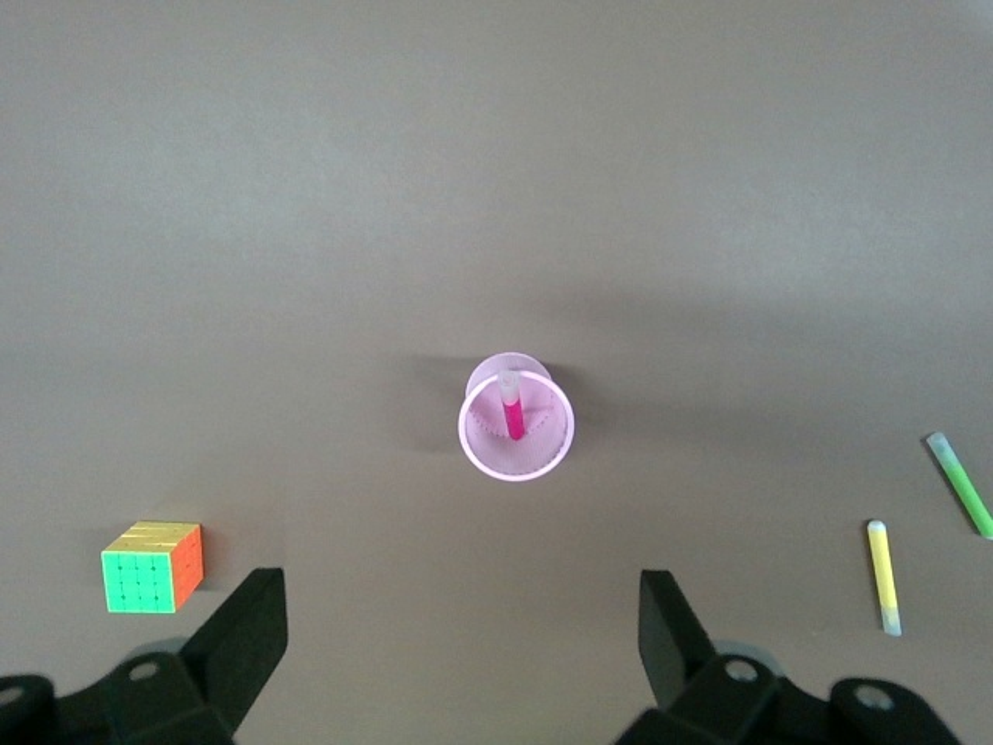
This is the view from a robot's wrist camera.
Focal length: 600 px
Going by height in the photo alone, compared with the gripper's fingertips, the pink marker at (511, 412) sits higher.
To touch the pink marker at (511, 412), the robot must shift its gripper 1 inch right, 0 inches up and 13 inches forward.
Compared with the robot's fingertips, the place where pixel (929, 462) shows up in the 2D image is higher.
